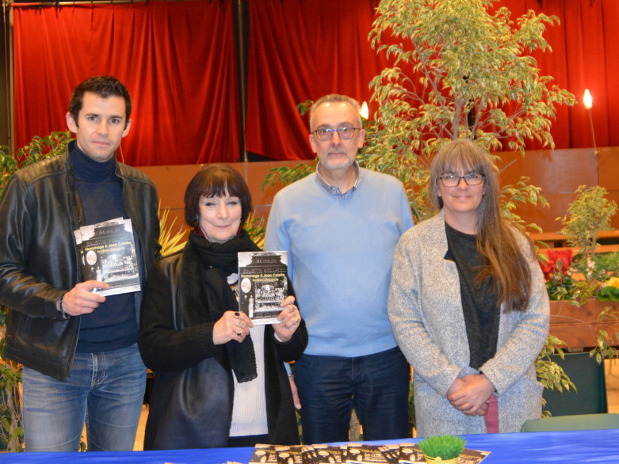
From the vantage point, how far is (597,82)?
9831 mm

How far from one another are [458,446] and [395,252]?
95cm

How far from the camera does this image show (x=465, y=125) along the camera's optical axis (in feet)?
11.4

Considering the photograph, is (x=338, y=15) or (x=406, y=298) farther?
(x=338, y=15)

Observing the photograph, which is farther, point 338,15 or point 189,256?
point 338,15

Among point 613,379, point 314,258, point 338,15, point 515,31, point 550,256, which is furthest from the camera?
point 338,15

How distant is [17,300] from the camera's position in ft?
7.38

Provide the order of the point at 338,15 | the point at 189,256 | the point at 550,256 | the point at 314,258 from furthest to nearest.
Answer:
the point at 338,15, the point at 550,256, the point at 314,258, the point at 189,256

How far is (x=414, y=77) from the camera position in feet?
28.3

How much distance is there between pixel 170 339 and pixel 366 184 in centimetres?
106

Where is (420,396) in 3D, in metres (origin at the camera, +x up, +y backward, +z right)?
(-0.59, -2.56, 0.40)

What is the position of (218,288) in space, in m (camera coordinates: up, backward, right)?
(-0.18, -2.22, -0.29)

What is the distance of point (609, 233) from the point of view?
8777 mm

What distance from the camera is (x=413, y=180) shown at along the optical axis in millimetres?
3488

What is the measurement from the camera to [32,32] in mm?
9202

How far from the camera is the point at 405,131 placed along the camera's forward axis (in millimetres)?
3449

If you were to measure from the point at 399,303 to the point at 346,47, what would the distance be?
7395 millimetres

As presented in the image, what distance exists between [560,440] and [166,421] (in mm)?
1149

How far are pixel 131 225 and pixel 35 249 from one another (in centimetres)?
34

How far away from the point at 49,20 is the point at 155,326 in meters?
8.26

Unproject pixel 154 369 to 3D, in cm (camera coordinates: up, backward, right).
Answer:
(-42, -212, -47)

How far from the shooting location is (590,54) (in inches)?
386

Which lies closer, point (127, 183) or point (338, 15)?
point (127, 183)
